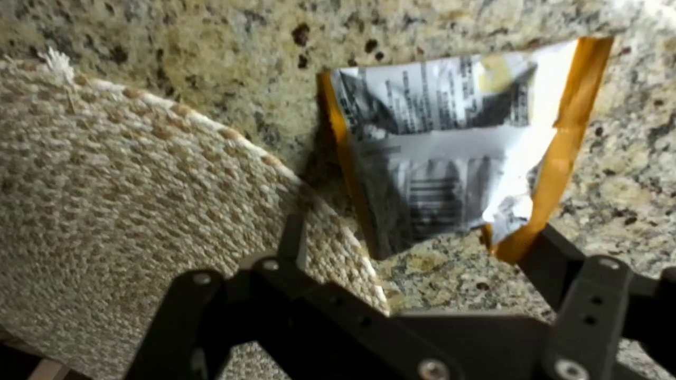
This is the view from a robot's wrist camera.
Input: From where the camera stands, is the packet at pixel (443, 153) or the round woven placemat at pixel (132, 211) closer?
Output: The packet, by the look of it.
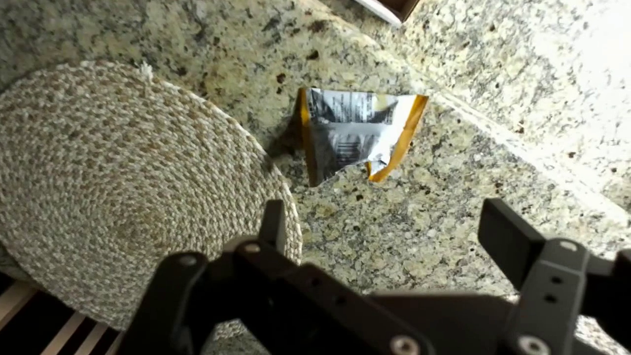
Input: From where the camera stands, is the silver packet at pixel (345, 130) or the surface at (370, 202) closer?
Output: The silver packet at pixel (345, 130), by the look of it.
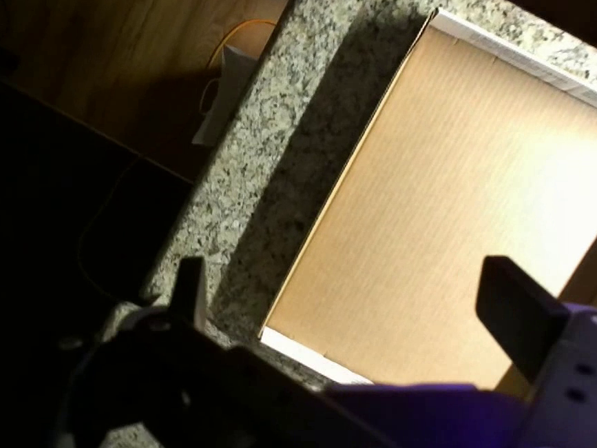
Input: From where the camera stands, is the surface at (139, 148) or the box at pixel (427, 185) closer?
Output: The box at pixel (427, 185), by the look of it.
